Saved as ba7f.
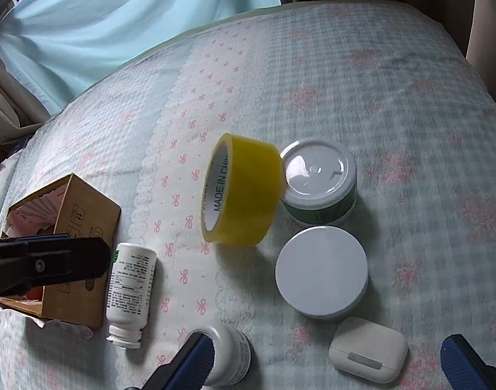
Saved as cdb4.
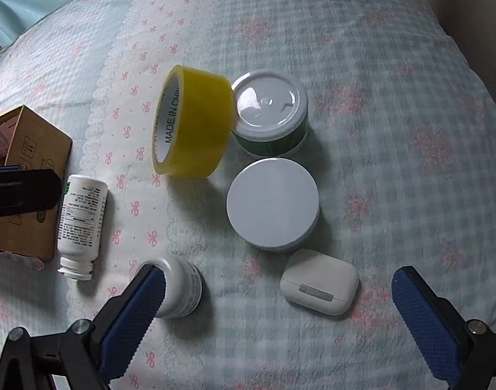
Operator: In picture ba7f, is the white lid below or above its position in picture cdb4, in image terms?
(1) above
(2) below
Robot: 2
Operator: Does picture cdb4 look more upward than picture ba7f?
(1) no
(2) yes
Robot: 1
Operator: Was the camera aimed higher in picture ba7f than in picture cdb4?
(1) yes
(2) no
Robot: 1
